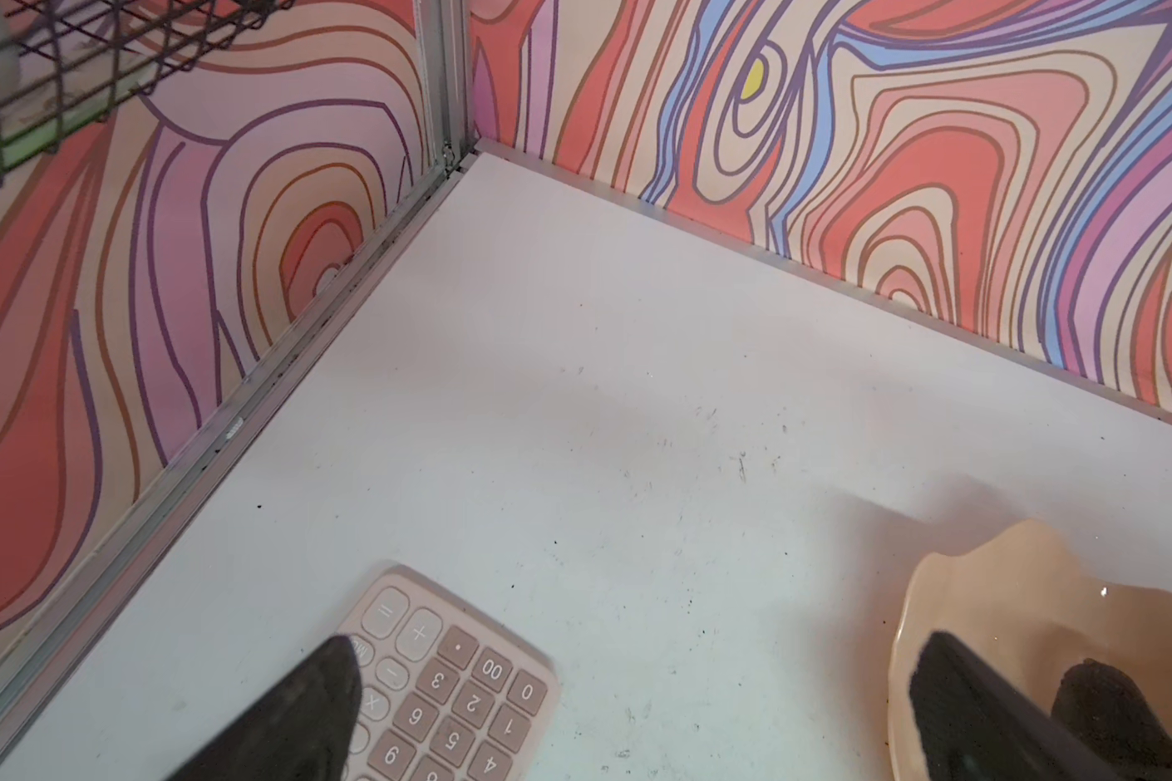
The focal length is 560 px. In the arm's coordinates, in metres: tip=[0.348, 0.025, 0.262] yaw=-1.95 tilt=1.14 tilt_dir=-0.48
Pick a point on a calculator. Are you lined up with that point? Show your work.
Calculator: at (457, 685)
Going straight down, the gripper lands at: (524, 773)
Error right in the picture ≈ -0.037 m
Error up in the picture ≈ 0.035 m
Picture right, in the arm's axes = (cos(yaw), sin(yaw)) = (cos(-1.95), sin(-1.95)) = (-0.370, -0.929)
Picture up, in the arm's axes = (-sin(yaw), cos(yaw)) = (0.929, -0.370)
Move = error right × picture right + error up × picture up = -0.037 × (-0.370, -0.929) + 0.035 × (0.929, -0.370) = (0.046, 0.021) m
Goal = tip + move = (0.348, 0.025) + (0.046, 0.021) = (0.394, 0.046) m
Length of the move = √(0.046² + 0.021²) = 0.051 m
Lined up (within 0.02 m)? 0.051 ≥ 0.02, so no
